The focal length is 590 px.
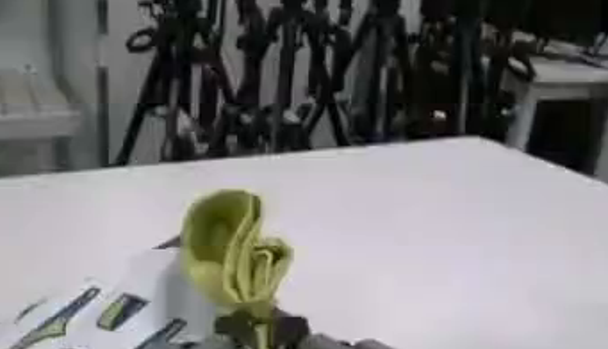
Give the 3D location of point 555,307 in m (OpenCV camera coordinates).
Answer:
(0.181, 0.097, 0.454)

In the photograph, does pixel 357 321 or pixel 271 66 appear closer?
pixel 357 321

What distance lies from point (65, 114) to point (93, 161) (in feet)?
0.30

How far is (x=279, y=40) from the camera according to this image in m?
1.37

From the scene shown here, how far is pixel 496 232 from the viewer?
57.4 cm

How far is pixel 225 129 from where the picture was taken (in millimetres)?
1197

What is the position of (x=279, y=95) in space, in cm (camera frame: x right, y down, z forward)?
(-6.1, -18.0, 135.0)

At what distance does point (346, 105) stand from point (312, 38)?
27.2 centimetres

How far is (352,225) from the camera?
54.8cm

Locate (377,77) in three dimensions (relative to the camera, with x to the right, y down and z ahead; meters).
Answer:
(0.173, -0.238, 1.484)

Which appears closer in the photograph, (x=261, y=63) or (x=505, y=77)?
(x=261, y=63)

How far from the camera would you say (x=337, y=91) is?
1643 millimetres

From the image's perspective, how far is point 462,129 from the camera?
5.271ft

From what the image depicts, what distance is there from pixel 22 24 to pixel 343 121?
0.85m

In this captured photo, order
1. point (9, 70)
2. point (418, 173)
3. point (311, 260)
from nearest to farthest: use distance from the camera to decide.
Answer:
point (311, 260) → point (418, 173) → point (9, 70)

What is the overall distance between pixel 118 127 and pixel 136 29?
0.26 m

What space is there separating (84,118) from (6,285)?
24.75 inches

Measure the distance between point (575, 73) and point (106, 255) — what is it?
1.62 m

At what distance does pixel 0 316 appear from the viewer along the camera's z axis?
13.80 inches

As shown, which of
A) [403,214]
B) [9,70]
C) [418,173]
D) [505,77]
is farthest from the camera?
[505,77]

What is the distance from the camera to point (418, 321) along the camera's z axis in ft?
1.35

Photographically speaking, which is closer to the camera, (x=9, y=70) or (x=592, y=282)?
(x=592, y=282)

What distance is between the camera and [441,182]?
687mm
